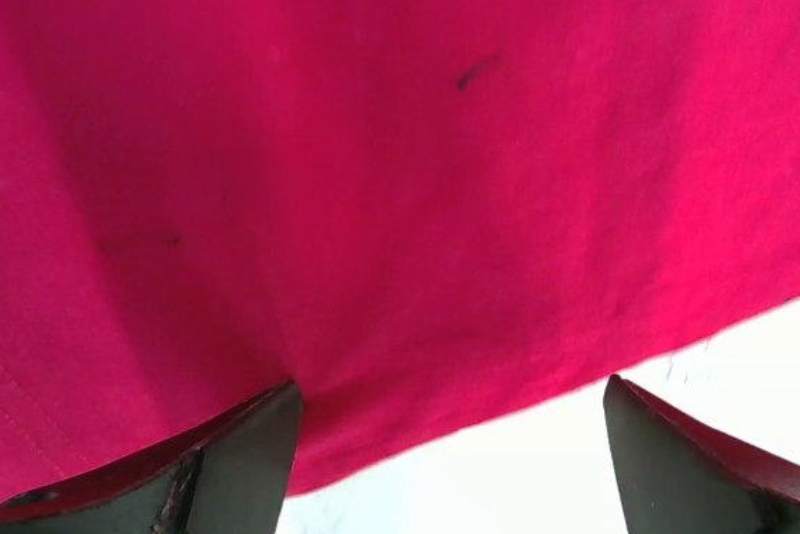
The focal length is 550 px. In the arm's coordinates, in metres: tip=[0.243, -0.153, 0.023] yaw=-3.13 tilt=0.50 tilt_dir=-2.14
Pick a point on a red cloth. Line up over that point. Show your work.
Red cloth: at (438, 205)
Spot straight below the gripper: (437, 374)
Gap right in the image ≈ 0.002 m
Gap up in the image ≈ 0.049 m
Image right, in the arm's axes = (cos(yaw), sin(yaw)) = (cos(-3.13), sin(-3.13)) = (-1.000, -0.012)
Image up, in the arm's axes = (-sin(yaw), cos(yaw)) = (0.012, -1.000)
Move = gap right × image right + gap up × image up = 0.002 × (-1.000, -0.012) + 0.049 × (0.012, -1.000) = (-0.001, -0.049) m
Target = tip + move = (0.243, -0.153) + (-0.001, -0.049) = (0.242, -0.202) m
Length of the move = √((-0.001)² + (-0.049)²) = 0.049 m
Already lined up (within 0.02 m)? 0.049 ≥ 0.02, so no
